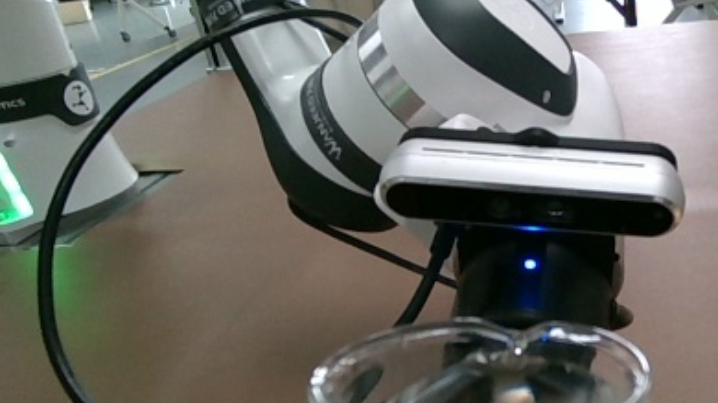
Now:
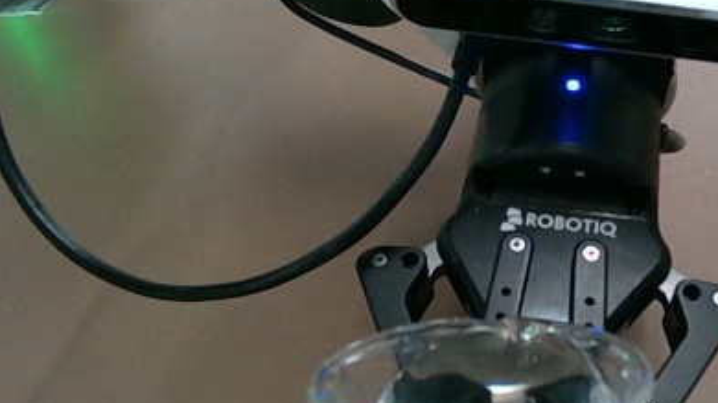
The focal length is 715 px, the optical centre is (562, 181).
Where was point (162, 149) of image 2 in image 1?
[171, 357]
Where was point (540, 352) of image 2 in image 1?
moved
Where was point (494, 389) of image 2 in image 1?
moved
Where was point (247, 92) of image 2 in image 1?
[255, 304]
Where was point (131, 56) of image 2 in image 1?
[151, 277]
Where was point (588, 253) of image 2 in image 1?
hidden
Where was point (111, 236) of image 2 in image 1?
out of view
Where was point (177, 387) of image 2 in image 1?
out of view
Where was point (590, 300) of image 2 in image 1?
out of view
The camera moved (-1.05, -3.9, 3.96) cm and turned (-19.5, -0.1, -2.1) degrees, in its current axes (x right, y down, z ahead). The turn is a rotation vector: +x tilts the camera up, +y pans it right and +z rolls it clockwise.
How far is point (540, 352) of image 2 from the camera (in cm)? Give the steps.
Same point in image 1: it moved, so can't triangulate
Estimated depth ~ 14.4 cm
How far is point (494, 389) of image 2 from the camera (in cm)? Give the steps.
Same point in image 1: it moved, so can't triangulate
Estimated depth ~ 13.2 cm
